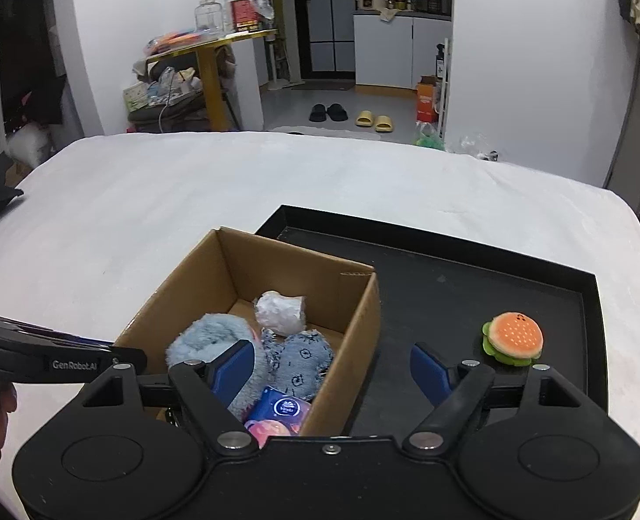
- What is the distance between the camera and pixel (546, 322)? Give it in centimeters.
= 30
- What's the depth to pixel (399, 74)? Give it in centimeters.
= 236
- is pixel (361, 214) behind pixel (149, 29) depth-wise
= Nope
